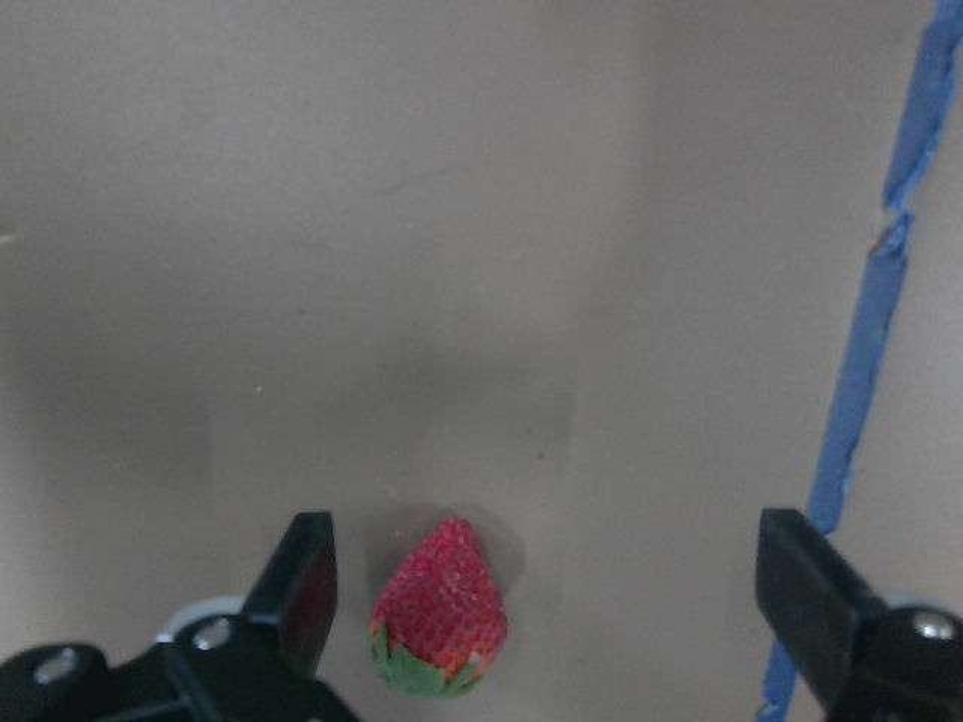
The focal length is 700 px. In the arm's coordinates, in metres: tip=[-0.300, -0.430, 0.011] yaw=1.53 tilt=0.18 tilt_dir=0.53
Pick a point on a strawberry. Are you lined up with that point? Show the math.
Strawberry: at (440, 623)
Going straight down, the gripper lands at: (536, 497)
Gap right in the image ≈ -0.024 m
Gap up in the image ≈ -0.016 m
Image right, in the arm's axes = (cos(yaw), sin(yaw)) = (cos(1.53), sin(1.53)) = (0.041, 0.999)
Image up, in the arm's axes = (-sin(yaw), cos(yaw)) = (-0.999, 0.041)
Move = gap right · image right + gap up · image up = -0.024 · (0.041, 0.999) + (-0.016) · (-0.999, 0.041) = (0.015, -0.025) m
Goal = tip + move = (-0.300, -0.430) + (0.015, -0.025) = (-0.285, -0.455) m
Length of the move = √(0.015² + (-0.025)²) = 0.029 m
Lined up (within 0.02 m)? 0.029 ≥ 0.02, so no
